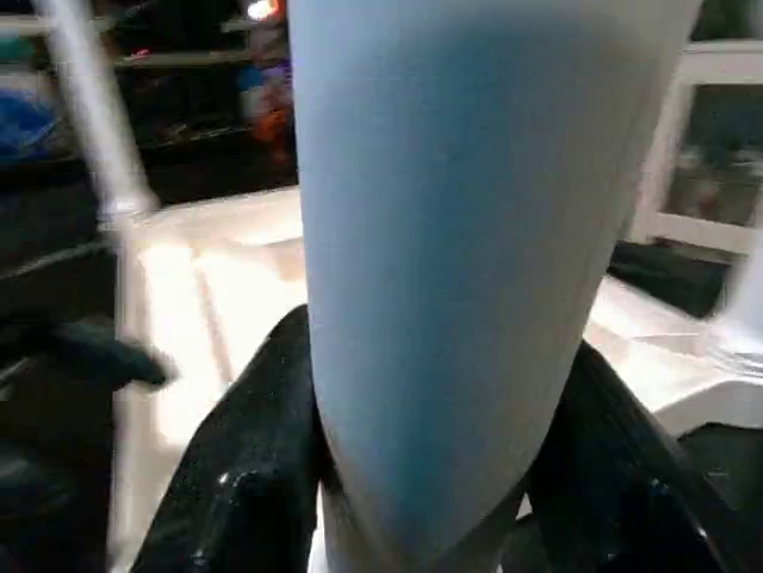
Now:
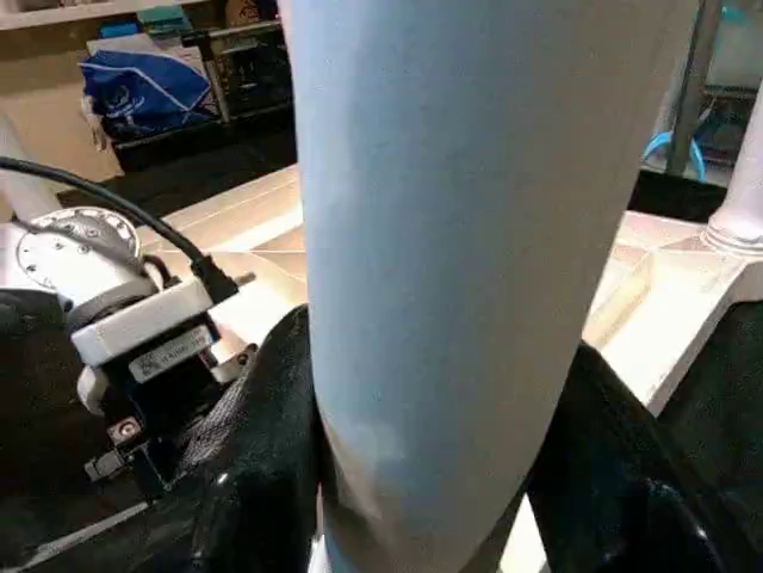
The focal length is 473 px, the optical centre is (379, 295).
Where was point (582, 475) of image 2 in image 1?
on the gripper
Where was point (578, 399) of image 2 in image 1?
on the gripper
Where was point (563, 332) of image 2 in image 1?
on the gripper
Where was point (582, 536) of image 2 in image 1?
on the gripper
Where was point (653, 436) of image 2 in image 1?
on the gripper
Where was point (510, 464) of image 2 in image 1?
on the gripper
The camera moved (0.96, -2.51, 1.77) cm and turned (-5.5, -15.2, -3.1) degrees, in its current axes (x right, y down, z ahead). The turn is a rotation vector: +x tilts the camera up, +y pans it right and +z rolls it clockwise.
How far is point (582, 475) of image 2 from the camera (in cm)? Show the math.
In image 1: it moves with the camera, so can't triangulate
Estimated depth ≈ 6.6 cm
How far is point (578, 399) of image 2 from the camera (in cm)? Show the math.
In image 1: it moves with the camera, so can't triangulate
Estimated depth ≈ 7.0 cm
